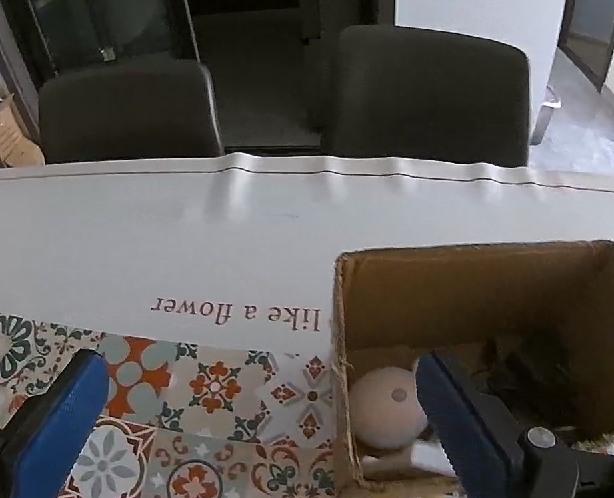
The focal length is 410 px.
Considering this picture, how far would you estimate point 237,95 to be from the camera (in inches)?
81.18

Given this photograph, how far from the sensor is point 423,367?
11.3 centimetres

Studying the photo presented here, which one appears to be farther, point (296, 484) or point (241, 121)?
point (241, 121)

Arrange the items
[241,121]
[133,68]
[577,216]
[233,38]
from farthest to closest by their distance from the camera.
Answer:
[233,38] → [241,121] → [133,68] → [577,216]

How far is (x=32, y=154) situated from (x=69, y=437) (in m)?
2.004

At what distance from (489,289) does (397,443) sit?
0.462 feet

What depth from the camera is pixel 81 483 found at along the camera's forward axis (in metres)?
0.296

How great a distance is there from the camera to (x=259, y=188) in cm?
53.8

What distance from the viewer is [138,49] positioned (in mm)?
1388

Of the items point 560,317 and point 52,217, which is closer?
point 560,317

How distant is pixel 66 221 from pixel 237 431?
0.392 metres

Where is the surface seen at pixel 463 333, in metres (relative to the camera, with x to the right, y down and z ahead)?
(0.145, 0.077, 0.355)

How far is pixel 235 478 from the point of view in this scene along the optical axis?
0.310m

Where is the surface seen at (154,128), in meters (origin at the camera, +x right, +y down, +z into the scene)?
(-0.244, -0.196, 0.610)

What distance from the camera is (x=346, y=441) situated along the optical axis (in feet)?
0.649

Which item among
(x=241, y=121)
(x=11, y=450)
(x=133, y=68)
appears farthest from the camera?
(x=241, y=121)

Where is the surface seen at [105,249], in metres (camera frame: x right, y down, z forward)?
(-0.257, 0.001, 0.480)

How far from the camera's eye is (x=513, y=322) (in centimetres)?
34.6

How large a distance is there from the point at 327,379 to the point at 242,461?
0.109 meters

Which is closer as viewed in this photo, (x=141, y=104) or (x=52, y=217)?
(x=52, y=217)

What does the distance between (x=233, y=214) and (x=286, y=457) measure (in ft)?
0.991

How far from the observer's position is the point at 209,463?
319 millimetres

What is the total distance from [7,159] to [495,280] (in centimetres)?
192.8
